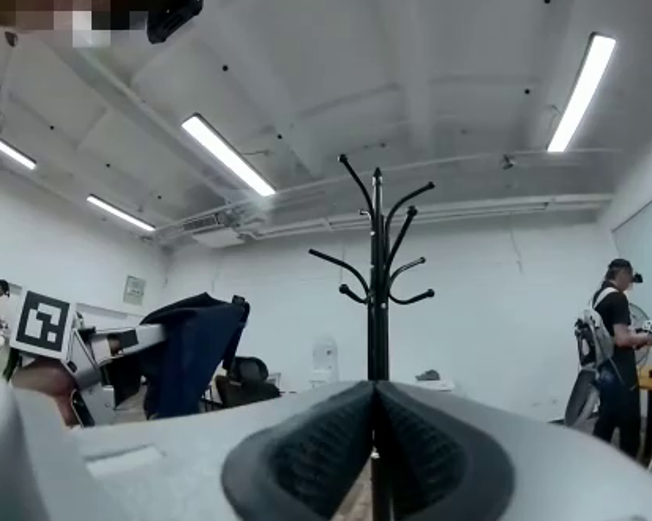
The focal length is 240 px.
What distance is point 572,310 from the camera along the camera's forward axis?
6.614 ft

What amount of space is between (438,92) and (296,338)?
3810mm

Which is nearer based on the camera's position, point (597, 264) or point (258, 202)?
point (597, 264)

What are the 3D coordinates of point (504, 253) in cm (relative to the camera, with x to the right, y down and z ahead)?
(239.4, -10.5, 264.3)

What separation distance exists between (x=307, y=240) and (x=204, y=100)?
2.495m

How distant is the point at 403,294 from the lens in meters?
3.067

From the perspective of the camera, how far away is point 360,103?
2544 millimetres

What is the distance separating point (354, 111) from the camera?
8.742 ft

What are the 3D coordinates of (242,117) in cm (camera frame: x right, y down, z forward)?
(-111.5, -178.3, 277.6)

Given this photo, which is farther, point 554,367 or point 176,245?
point 176,245

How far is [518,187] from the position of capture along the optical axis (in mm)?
2534

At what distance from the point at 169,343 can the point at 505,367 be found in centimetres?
329.0

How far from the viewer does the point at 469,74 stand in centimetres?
190.1

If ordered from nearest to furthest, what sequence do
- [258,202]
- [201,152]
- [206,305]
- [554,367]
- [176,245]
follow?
[206,305] → [554,367] → [201,152] → [258,202] → [176,245]

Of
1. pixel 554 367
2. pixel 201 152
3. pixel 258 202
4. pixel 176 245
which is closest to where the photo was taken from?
pixel 554 367

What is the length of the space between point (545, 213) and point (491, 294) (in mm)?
1537

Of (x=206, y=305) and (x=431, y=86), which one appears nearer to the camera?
(x=206, y=305)

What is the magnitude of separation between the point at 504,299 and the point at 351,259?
224.5 centimetres

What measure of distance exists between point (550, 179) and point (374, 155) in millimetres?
2609

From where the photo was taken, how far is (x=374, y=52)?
6.339 ft

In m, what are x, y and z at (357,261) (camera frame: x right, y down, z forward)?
(0.466, 0.011, 3.527)

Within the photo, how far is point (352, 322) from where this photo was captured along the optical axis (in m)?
3.243

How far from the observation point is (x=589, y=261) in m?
2.032
